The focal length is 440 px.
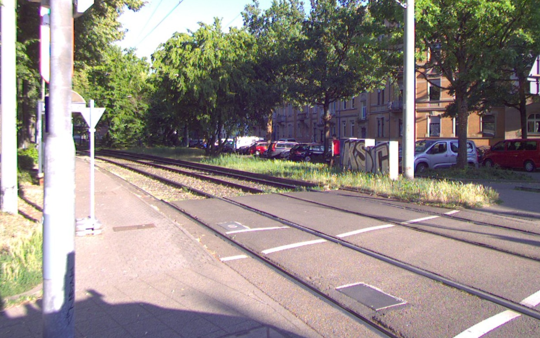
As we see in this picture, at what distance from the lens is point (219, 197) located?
1162 cm

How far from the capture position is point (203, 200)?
10.7 metres

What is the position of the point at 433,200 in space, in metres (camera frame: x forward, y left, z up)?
(10.12, -3.74, -0.68)

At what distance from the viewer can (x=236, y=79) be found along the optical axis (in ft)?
95.4

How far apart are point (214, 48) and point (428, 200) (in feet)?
83.4

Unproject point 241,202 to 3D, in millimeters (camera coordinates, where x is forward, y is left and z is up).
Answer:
(10535, 680, -753)

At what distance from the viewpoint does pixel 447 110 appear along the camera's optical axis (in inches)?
1484

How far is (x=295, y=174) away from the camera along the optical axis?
16138 mm

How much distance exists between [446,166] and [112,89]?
141 ft

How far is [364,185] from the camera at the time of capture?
41.3ft

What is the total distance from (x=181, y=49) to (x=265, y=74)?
6.04m

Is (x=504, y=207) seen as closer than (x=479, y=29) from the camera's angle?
Yes

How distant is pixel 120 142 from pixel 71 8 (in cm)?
5694

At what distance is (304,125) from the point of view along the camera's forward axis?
71.9 meters

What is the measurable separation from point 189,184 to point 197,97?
16.1 meters

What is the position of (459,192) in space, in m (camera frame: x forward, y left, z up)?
(10.40, -4.43, -0.52)

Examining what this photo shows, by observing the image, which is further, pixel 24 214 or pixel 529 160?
pixel 529 160

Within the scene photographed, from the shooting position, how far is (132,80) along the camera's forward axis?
5811 cm

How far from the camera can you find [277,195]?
11477 millimetres

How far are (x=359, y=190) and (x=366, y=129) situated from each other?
43075 mm

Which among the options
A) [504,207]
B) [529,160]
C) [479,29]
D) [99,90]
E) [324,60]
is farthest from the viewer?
[99,90]

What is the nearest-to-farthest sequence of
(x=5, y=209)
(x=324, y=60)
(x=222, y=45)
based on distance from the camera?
(x=5, y=209), (x=324, y=60), (x=222, y=45)

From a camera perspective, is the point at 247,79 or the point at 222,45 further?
the point at 222,45
